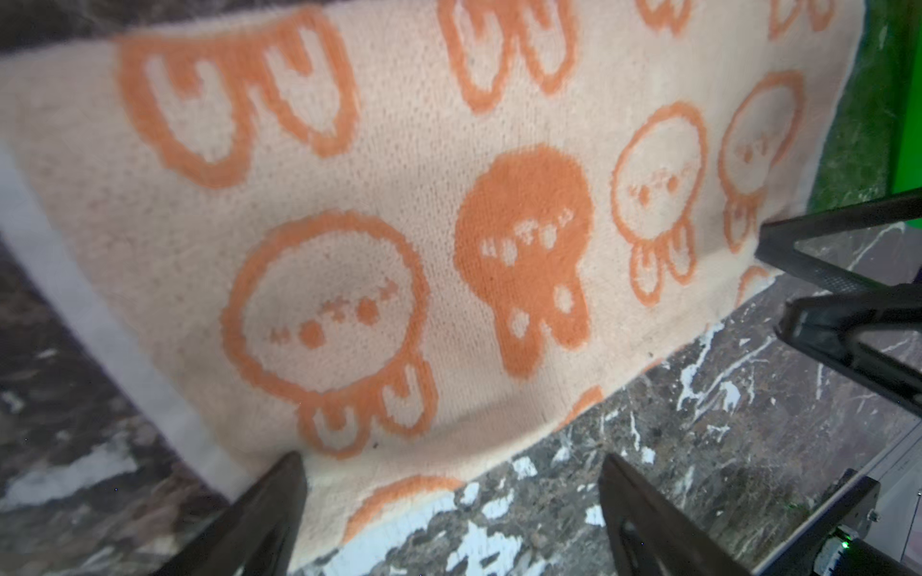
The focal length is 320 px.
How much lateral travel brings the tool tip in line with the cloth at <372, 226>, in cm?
left 1.9 cm
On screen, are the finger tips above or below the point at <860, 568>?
above
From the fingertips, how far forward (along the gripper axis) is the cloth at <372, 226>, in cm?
2.4 cm
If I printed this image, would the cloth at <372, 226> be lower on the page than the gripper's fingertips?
no
